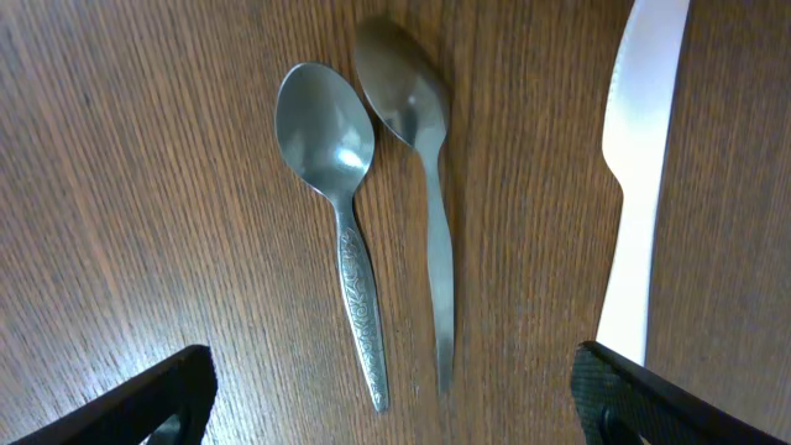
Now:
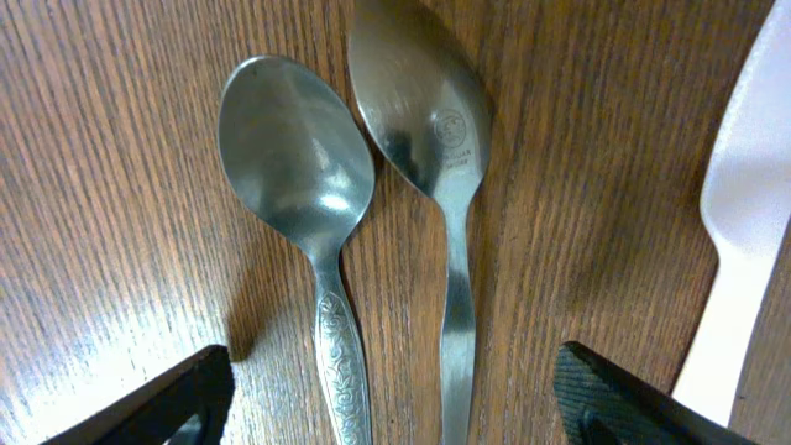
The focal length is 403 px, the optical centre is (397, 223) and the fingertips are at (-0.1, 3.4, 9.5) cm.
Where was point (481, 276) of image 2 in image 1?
[454, 212]
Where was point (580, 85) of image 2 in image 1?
[509, 73]
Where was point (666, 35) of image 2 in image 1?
[563, 36]
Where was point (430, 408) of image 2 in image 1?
[425, 319]
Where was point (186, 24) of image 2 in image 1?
[245, 47]
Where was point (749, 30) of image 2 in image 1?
[617, 31]
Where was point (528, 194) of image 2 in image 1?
[481, 151]
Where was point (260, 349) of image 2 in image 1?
[298, 275]
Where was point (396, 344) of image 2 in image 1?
[396, 267]
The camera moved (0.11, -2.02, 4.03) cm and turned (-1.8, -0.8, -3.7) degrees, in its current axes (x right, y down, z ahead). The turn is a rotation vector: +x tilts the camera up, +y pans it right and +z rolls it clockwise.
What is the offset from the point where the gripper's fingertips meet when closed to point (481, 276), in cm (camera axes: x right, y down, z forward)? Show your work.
In image 1: (454, 212)
Lens distortion: small
With the camera's turn undone = (454, 212) rotated by (1.8, 0.8, 3.7) degrees = (461, 203)
Shift in y = 203 − 276 = -73 px
Pixels from centre = 203 − 223 = -20 px
Depth = (focal length × move down − pixels from centre × move ahead) / shift = (403 × (-2.02) − (-20) × 4.03) / (-73) = (-814.06 − (-80.6)) / (-73) = -733.46 / (-73) = 10.0 cm
Right of the camera = (x − centre x) × depth / focal length = (481 − 397) × 10.0 / 403 = 2.1 cm
Down from the camera = (y − centre y) × depth / focal length = (276 − 223) × 10.0 / 403 = 1.3 cm
From the fingertips = (right, down, depth) − fingertips = (2.1, 1.3, 10.0) − (-0.1, 3.4, 9.5) = (2.2, -2.1, 0.5) cm
Would the fingertips close on that exact spot? maybe
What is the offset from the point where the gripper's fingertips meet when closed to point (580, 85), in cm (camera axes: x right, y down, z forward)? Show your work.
In image 1: (509, 73)
Lens distortion: small
With the camera's turn undone = (509, 73) rotated by (1.8, 0.8, 3.7) degrees = (527, 66)
Shift in x = 527 − 580 = -53 px
Pixels from centre = 527 − 397 = 130 px
Depth = (focal length × move right − pixels from centre × move ahead) / shift = (403 × 0.11 − 130 × 4.03) / (-53) = (44.33 − 523.9) / (-53) = -479.57 / (-53) = 9.0 cm
Right of the camera = (x − centre x) × depth / focal length = (580 − 397) × 9.0 / 403 = 4.1 cm
Down from the camera = (y − centre y) × depth / focal length = (85 − 223) × 9.0 / 403 = -3.1 cm
From the fingertips = (right, down, depth) − fingertips = (4.1, -3.1, 9.0) − (-0.1, 3.4, 9.5) = (4.2, -6.5, -0.5) cm
Would the fingertips close on that exact spot? no
